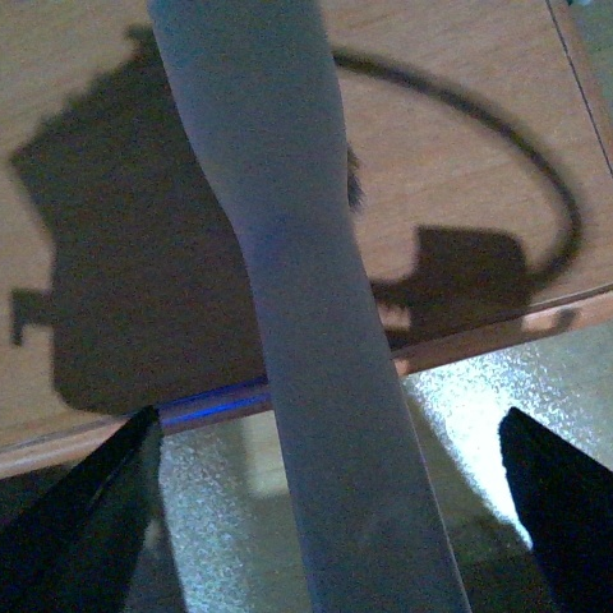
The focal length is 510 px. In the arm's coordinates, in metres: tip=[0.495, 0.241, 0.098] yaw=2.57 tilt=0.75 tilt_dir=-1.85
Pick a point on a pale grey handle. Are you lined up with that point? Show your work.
Pale grey handle: pixel (286, 231)
Where the gripper would land if lowered vertically: (326, 426)
Error right in the picture ≈ -0.006 m
Error up in the picture ≈ 0.038 m
Picture right, in the arm's axes = (cos(yaw), sin(yaw)) = (cos(2.57), sin(2.57)) = (-0.841, 0.541)
Picture up, in the arm's axes = (-sin(yaw), cos(yaw)) = (-0.541, -0.841)
Move = error right × picture right + error up × picture up = -0.006 × (-0.841, 0.541) + 0.038 × (-0.541, -0.841) = (-0.016, -0.035) m
New position = tip + move = (0.495, 0.241) + (-0.016, -0.035) = (0.479, 0.206) m
Distance to move = √((-0.016)² + (-0.035)²) = 0.038 m
Lined up (within 0.02 m)? 0.038 ≥ 0.02, so no
